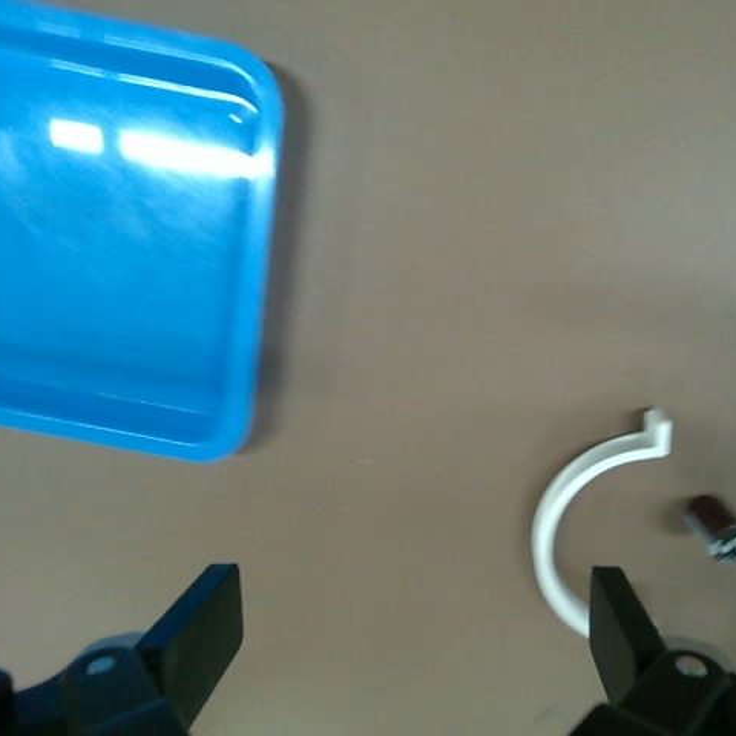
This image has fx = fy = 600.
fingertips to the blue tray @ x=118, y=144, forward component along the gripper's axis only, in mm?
233 millimetres

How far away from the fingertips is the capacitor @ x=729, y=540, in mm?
299 millimetres

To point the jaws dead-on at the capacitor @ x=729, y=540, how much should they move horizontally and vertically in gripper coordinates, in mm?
right: 192 millimetres and down: 66 millimetres

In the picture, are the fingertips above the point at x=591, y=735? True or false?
true

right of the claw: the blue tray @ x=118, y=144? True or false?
false

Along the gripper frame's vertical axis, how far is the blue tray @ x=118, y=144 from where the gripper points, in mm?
up: 191 millimetres

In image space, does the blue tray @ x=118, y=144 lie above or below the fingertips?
above

